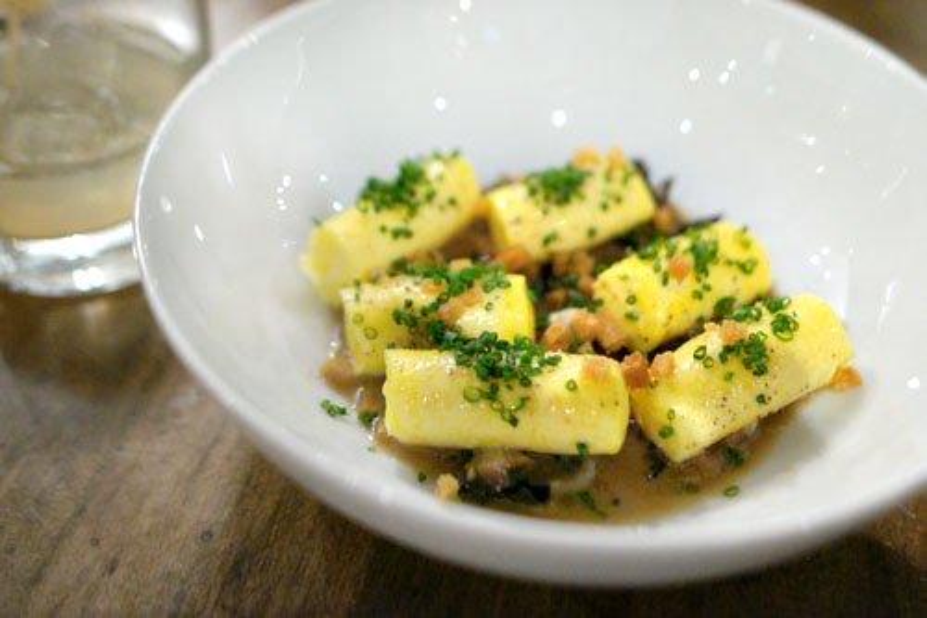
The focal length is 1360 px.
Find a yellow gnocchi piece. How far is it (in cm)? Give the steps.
Location: (484, 424)
Endpoints: (386, 399), (627, 412)
Size in the image = √((627 - 386)² + (412 - 399)²) = 241 px
Actual size ≈ 4.9 cm
Depth = focal length × actual size / size in the image = 1360 × 4.9 / 241 = 27.7 cm
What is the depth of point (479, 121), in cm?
36.4
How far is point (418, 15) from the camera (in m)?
0.359
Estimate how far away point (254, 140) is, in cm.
32.7
